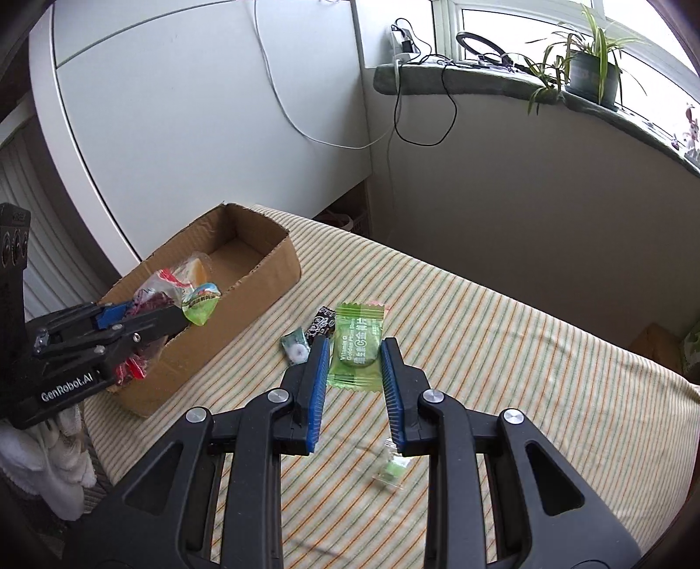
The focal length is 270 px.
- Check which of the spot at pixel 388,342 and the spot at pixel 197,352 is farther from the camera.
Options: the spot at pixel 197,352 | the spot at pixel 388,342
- the spot at pixel 197,352
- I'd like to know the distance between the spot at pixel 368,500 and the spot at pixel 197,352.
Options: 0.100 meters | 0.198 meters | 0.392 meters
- 0.198 meters
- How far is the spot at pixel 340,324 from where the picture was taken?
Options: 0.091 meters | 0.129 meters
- 0.129 meters
